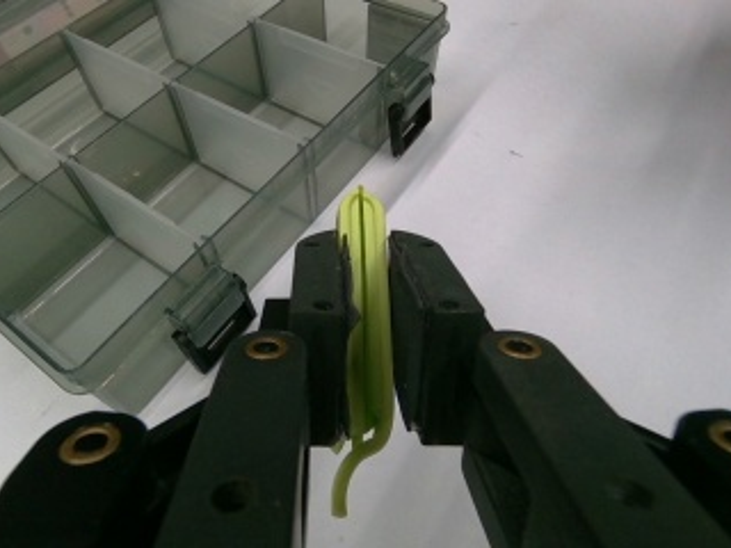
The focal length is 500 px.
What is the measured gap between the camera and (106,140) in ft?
0.55

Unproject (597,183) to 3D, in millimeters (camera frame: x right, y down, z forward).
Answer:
(95, -37, 210)

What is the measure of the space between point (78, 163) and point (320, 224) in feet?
0.29

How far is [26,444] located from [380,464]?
111 millimetres

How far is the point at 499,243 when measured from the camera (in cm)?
19.2

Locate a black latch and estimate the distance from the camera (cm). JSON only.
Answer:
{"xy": [211, 316], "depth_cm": 14.4}

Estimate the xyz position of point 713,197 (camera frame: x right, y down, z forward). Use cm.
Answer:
(13.8, -3.1, 20.6)

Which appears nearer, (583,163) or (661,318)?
(661,318)

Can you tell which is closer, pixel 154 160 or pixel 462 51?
pixel 154 160

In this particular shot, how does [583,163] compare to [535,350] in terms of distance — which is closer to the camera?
[535,350]

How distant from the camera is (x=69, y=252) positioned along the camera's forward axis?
6.97 inches

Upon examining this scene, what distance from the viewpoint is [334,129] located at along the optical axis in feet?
0.56

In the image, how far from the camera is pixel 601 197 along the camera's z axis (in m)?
0.21

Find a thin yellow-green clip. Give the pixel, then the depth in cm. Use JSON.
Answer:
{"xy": [366, 309], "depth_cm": 9.6}

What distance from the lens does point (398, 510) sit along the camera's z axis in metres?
0.14

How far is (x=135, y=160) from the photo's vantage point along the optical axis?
18.4 centimetres

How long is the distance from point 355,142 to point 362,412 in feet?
0.41

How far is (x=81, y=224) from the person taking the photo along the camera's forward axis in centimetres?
17.6

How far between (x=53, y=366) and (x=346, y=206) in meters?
0.09
